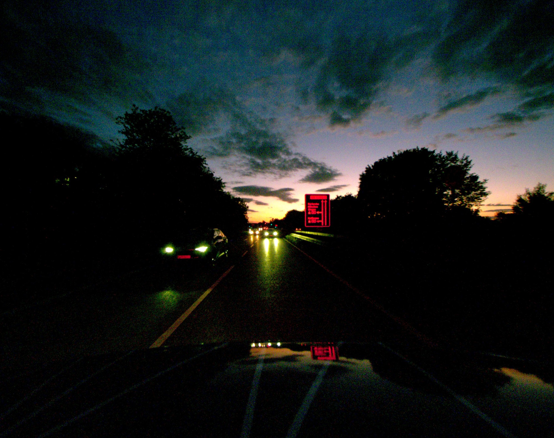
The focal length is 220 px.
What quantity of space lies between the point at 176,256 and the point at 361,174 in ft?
115

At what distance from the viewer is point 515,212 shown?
27684mm

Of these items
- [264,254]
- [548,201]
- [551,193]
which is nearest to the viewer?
[264,254]

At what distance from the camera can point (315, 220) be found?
2245 centimetres

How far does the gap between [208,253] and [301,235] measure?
15614 millimetres

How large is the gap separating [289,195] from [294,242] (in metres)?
4.68

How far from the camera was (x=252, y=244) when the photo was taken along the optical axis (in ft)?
73.5

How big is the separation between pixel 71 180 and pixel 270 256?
113 ft

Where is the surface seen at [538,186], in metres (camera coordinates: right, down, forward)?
(29.40, -3.59, 26.82)

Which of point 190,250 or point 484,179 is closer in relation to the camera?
point 190,250

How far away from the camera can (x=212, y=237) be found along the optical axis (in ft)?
32.4

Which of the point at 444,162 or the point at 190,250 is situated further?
the point at 444,162

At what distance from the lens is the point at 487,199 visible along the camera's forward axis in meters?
24.4

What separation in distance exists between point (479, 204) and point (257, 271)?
96.8 feet

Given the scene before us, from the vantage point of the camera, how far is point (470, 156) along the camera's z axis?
26074 mm

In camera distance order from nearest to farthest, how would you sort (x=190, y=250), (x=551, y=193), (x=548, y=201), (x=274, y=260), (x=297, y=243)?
(x=190, y=250), (x=274, y=260), (x=297, y=243), (x=548, y=201), (x=551, y=193)

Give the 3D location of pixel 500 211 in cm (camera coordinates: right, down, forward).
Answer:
(7179, -238, 7541)

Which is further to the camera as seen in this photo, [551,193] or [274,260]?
[551,193]

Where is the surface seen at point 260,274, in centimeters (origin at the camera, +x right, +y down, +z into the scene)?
(-59, 200, 781)

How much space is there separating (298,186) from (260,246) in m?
7.06

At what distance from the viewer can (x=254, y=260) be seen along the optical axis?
442 inches

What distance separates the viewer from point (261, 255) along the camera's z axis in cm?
1362

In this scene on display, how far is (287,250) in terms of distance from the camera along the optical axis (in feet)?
52.4
